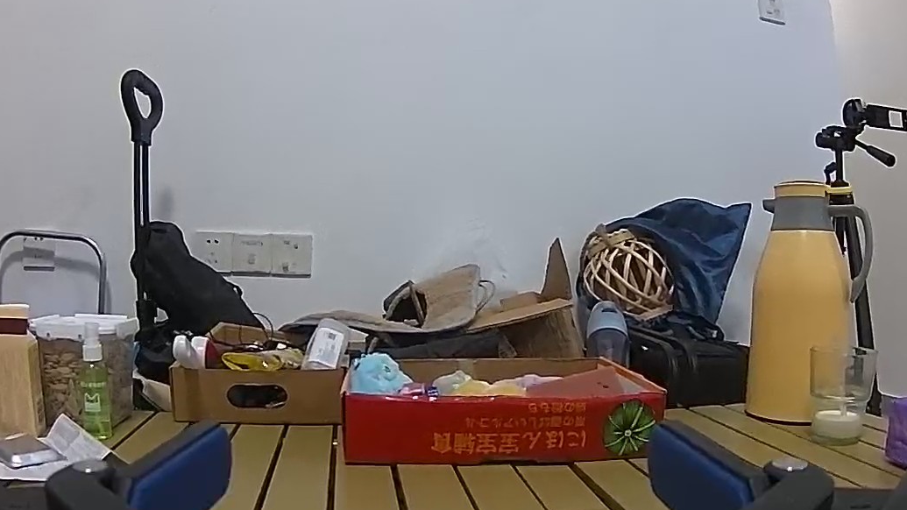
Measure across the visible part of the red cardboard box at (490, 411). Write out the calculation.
True span ≈ 32.0 cm
Edges: (344, 414), (664, 408)
Apparent span = √((664 - 344)² + (414 - 408)²) = 320 px
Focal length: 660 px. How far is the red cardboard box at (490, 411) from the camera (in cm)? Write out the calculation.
Distance = focal length · true span / apparent span = 660 · 32.0 / 320 = 66.0 cm
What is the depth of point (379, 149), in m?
1.37
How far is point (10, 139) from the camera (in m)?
1.25
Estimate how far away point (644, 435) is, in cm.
63.0
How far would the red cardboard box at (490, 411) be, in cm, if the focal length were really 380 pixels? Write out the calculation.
Distance = focal length · true span / apparent span = 380 · 32.0 / 320 = 38.0 cm
